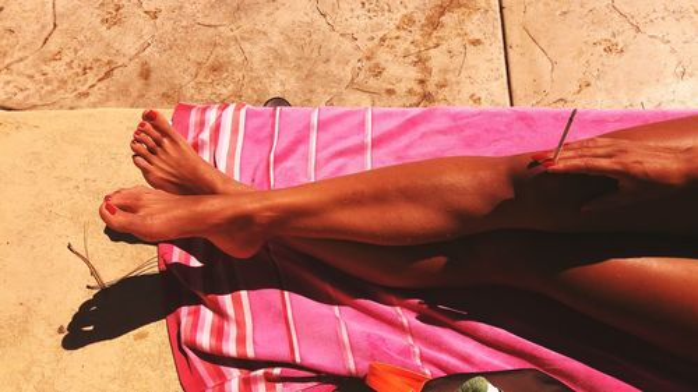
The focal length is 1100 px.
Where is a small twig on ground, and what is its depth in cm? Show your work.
Position in the image: (90, 265)
Edge pixels: (69, 243), (105, 286)
Apparent size = √((105 − 69)² + (286 − 243)²) = 56 px
Physical size ≈ 8.5 cm
Distance from the camera = focal length × physical size ÷ apparent size = 1100 × 8.5 ÷ 56 = 167.0 cm
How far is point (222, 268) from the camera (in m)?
1.64
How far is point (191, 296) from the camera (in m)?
1.64
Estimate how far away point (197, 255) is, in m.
1.65
